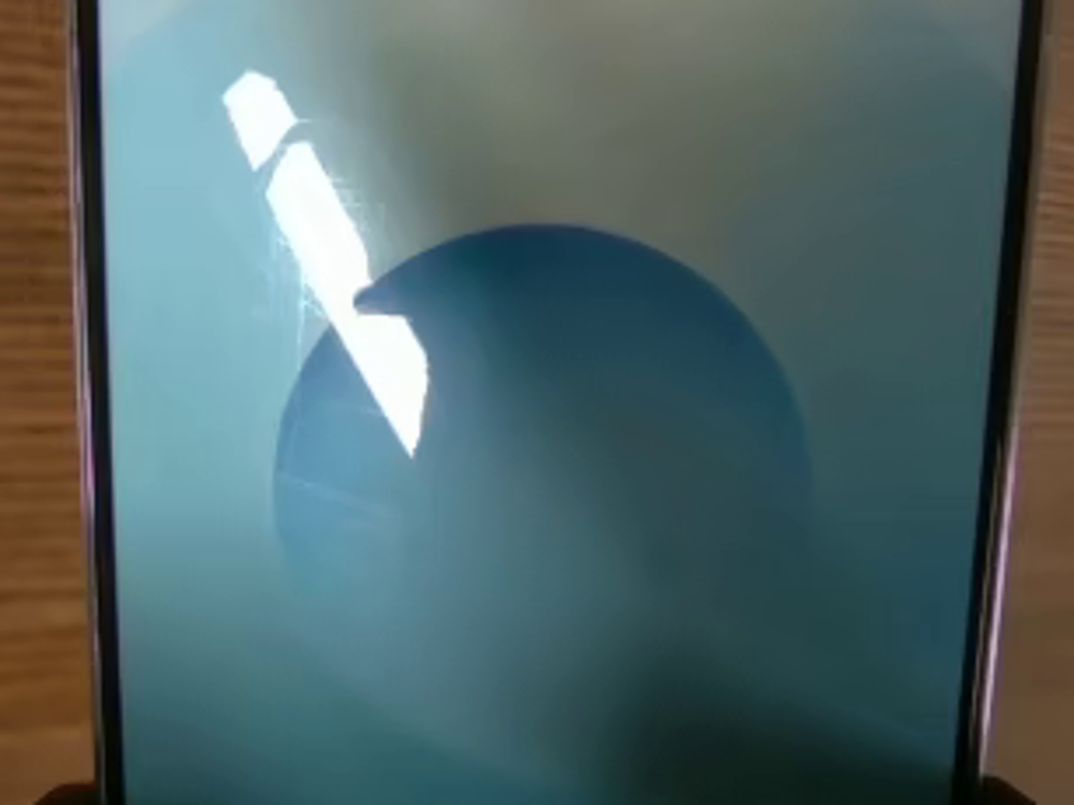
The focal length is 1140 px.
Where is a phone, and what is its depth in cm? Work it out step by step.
Location: (554, 120)
Edge pixels: (89, 458), (1005, 458)
Size in pixels = 1005 - 89 = 916 px
True size ≈ 7.0 cm
Depth = focal length * true size / size in pixels = 1140 * 7.0 / 916 = 8.7 cm
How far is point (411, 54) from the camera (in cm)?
8.3
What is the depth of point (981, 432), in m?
0.087
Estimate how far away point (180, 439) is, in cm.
8.6
